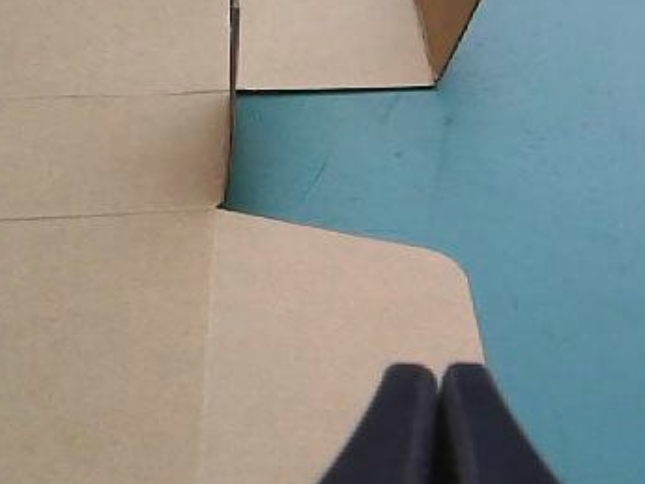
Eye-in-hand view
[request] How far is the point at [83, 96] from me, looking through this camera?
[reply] around 18.3in
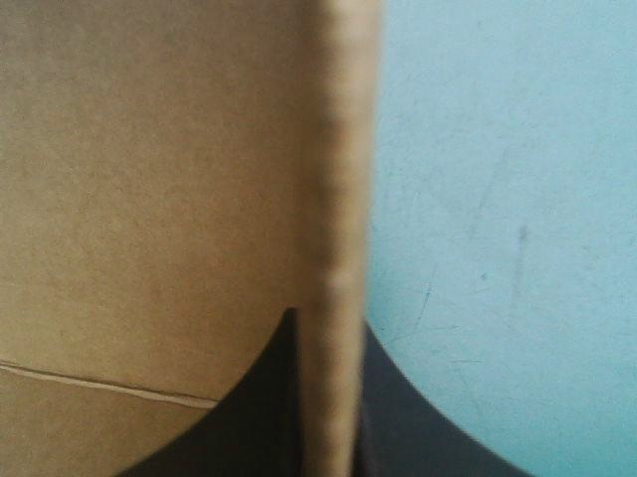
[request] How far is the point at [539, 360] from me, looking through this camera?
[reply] around 12.0in
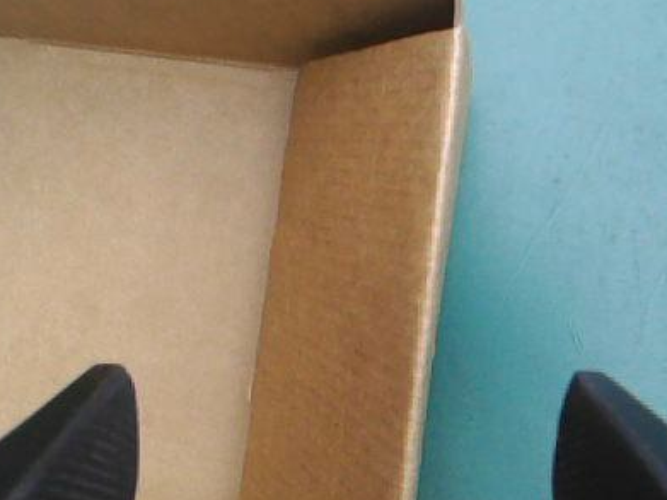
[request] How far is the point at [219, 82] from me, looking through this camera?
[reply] around 12.4in
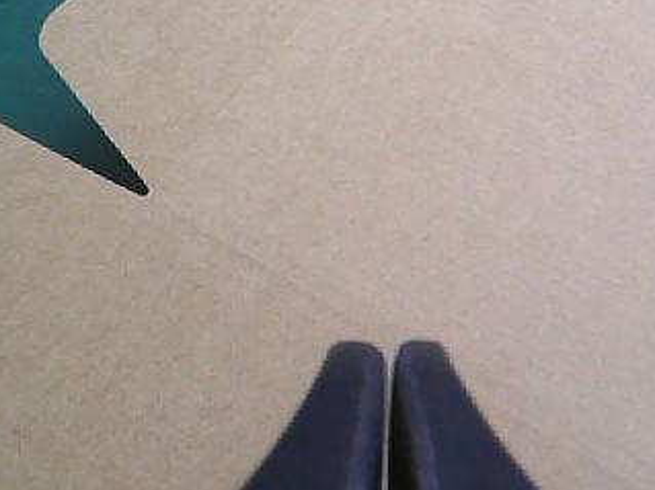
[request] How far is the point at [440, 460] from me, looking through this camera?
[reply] around 3.6in
